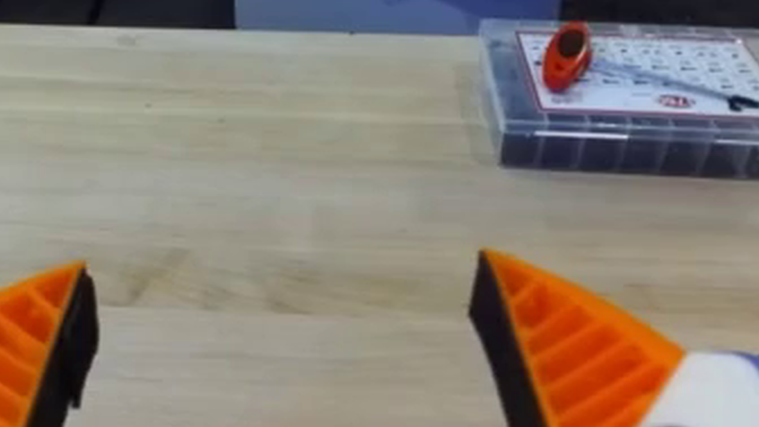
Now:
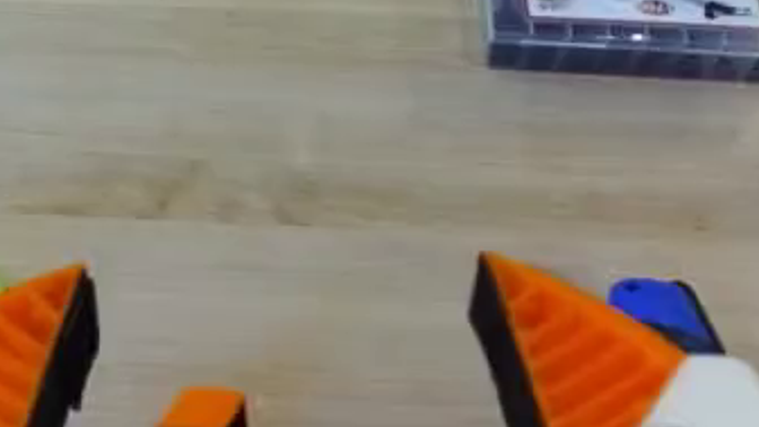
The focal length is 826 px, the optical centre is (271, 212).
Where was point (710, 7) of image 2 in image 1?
[734, 101]
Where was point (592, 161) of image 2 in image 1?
[631, 252]
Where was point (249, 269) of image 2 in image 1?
[236, 359]
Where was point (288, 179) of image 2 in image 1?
[283, 268]
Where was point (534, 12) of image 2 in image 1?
[547, 105]
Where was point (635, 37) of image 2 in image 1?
[659, 127]
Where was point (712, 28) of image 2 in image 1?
[740, 119]
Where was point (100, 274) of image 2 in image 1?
hidden
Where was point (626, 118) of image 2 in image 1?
[661, 213]
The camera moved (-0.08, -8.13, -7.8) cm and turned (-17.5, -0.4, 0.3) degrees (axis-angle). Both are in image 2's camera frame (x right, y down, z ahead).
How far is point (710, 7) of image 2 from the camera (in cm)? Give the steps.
Same point in image 1: (734, 101)
Lens distortion: small
Without the rotation = (734, 101) rotated by (17.5, 0.4, -0.3) degrees = (785, -180)
Disparity in y = -180 - 7 = -187 px
Pixels from centre = -180 - 212 = -392 px
Depth = (focal length * move down - pixels from centre * move ahead) / disparity = (826 * (-8.13) - (-392) * (-7.8)) / (-187) = (-6715.38 - 3057.6) / (-187) = -9772.98 / (-187) = 52.3 cm
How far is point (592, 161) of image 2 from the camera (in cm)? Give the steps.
Same point in image 1: (631, 252)
Lens distortion: small
Without the rotation = (631, 252) rotated by (17.5, 0.4, -0.3) degrees = (650, -7)
Disparity in y = -7 - 161 = -168 px
Pixels from centre = -7 - 212 = -219 px
Depth = (focal length * move down - pixels from centre * move ahead) / disparity = (826 * (-8.13) - (-219) * (-7.8)) / (-168) = (-6715.38 - 1708.2) / (-168) = -8423.58 / (-168) = 50.1 cm
